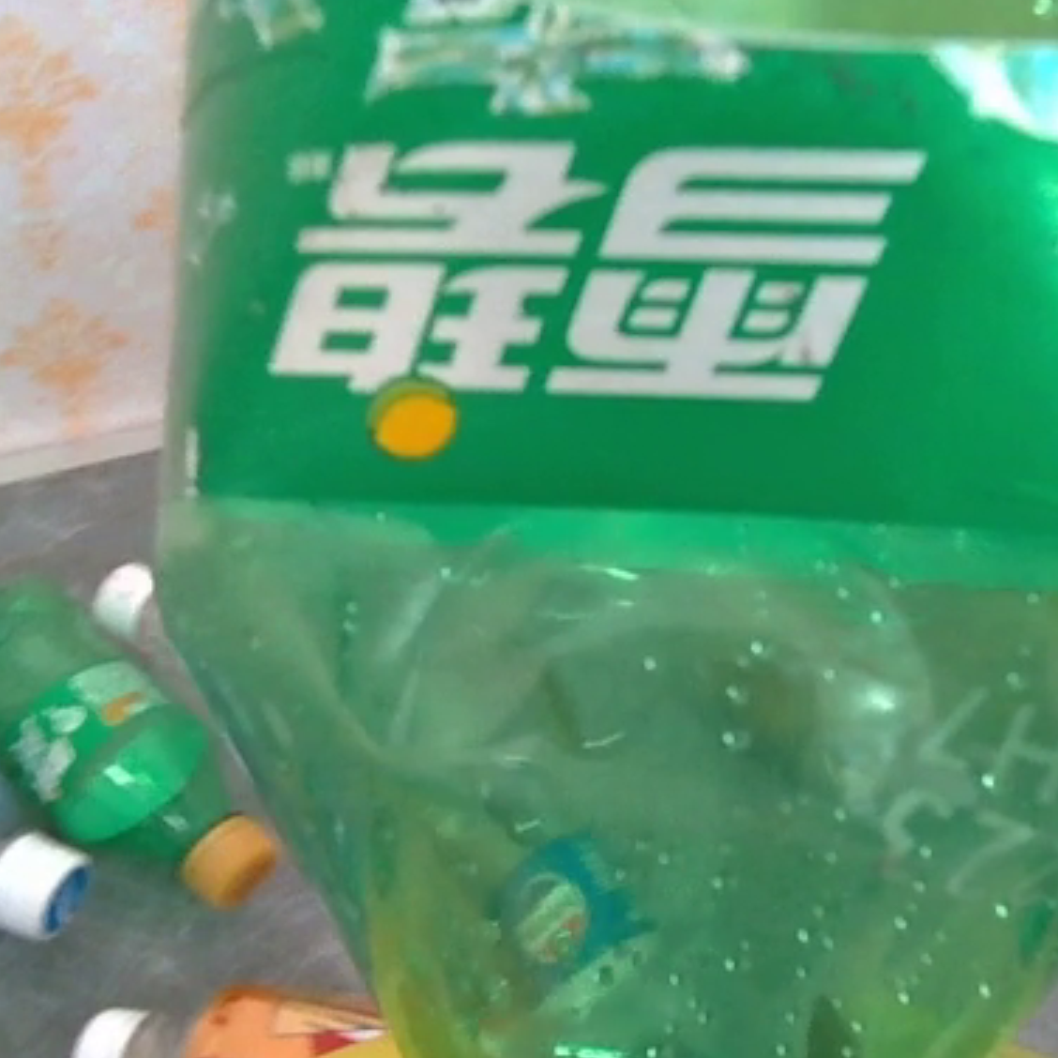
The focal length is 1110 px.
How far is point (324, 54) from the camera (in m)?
0.051
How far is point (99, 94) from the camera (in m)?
0.477
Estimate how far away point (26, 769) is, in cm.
38.3
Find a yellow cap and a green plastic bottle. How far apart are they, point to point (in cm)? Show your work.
Yellow cap: at (229, 862), depth ≈ 38.2 cm
Green plastic bottle: at (23, 673), depth ≈ 39.6 cm
Offset across the image ≈ 10.3 cm
Depth offset = 39.6 − 38.2 = 1.4 cm
Straight-line distance = √(offset across the image² + depth offset²) = √(10.3² + 1.4²) = 10.4 cm
